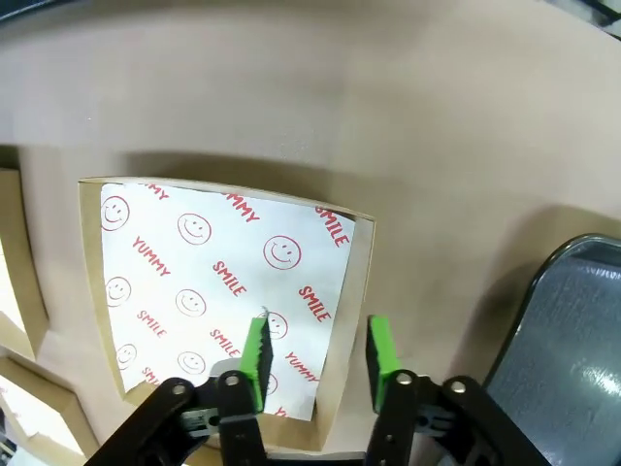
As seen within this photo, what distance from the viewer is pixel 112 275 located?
166mm

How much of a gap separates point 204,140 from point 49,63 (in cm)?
11.5

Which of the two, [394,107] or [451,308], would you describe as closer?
[394,107]

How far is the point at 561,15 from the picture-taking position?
10.6 cm

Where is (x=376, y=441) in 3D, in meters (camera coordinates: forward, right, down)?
(0.076, 0.016, 0.050)

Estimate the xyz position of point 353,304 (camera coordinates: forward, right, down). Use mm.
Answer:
(153, 19, 28)

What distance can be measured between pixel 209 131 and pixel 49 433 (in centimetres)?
42.6

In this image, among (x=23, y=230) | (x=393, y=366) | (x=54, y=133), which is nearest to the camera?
(x=393, y=366)

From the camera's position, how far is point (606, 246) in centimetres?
11.7

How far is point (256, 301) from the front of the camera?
6.90 inches

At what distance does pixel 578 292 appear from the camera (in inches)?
5.88

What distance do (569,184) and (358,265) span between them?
0.363ft

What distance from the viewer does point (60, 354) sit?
0.735ft

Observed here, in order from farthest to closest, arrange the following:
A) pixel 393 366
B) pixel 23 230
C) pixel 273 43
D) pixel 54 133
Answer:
pixel 23 230 > pixel 54 133 > pixel 273 43 > pixel 393 366

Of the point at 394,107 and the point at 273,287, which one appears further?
the point at 273,287

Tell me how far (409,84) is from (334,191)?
5.6cm

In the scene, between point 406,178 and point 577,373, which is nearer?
point 406,178

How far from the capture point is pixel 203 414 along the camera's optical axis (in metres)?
0.091

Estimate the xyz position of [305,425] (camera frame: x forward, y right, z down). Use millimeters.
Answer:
(192, -4, 112)

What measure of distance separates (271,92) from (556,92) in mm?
129

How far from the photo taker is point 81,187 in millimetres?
135

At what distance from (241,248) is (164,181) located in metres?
0.048

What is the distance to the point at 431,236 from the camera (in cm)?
15.3
